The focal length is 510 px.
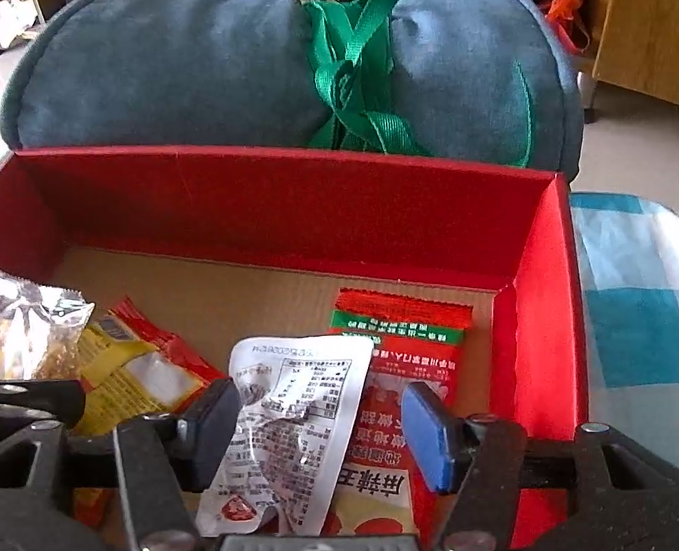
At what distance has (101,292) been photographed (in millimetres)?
259

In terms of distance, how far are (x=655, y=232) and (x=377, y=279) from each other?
0.168 metres

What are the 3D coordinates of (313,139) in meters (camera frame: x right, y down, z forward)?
(-0.015, -0.078, 0.286)

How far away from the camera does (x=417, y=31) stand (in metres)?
0.307

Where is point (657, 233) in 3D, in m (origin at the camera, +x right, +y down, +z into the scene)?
(0.184, -0.024, 0.255)

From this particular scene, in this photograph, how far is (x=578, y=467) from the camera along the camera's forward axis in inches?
2.90

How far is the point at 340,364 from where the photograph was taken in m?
0.198

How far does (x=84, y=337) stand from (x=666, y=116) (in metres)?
0.988

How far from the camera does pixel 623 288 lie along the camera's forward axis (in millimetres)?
235

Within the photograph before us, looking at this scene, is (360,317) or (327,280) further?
(327,280)

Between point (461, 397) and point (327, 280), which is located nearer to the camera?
point (461, 397)

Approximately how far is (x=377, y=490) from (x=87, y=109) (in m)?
0.238

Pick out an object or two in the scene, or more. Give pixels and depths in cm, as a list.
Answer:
- white snack packet [293,415]: 18.4 cm
- red cardboard box [286,202]: 23.0 cm
- rolled blue cushion [245,71]: 27.3 cm

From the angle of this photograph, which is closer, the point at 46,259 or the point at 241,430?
the point at 241,430

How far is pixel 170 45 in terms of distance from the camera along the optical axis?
26.9cm

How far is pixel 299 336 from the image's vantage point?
234 mm

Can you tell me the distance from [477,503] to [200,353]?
0.610ft

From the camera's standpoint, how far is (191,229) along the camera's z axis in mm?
255
